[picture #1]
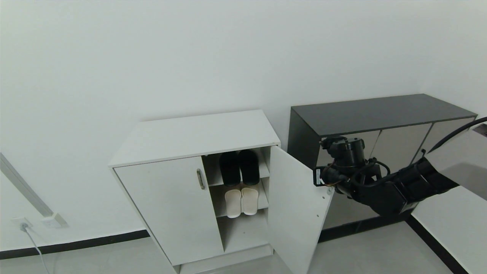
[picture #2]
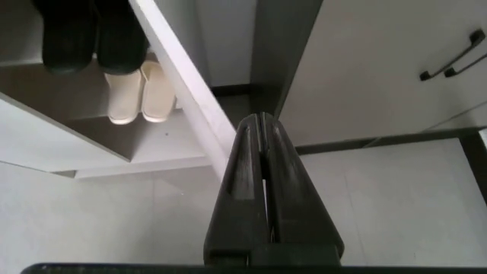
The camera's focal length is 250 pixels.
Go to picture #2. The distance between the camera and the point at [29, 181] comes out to 95 centimeters.
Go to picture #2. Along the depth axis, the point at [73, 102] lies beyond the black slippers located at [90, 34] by 24 centimeters.
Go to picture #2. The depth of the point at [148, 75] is 65 centimeters.
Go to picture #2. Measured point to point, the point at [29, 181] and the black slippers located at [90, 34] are 85 centimeters apart.
